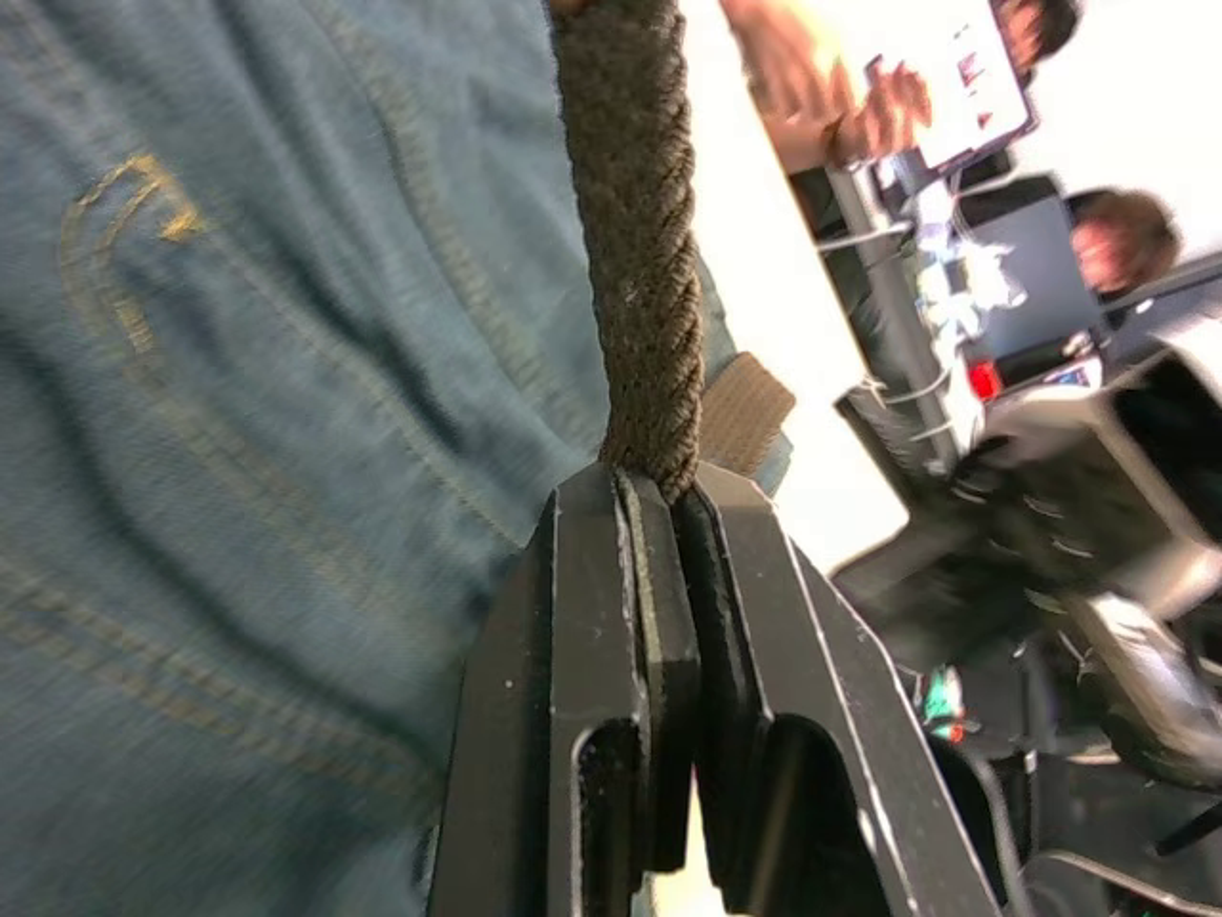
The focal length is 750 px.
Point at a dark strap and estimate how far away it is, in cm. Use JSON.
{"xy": [617, 48], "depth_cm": 6.9}
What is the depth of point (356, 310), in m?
0.190
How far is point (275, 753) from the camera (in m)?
0.144
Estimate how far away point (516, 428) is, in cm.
22.5
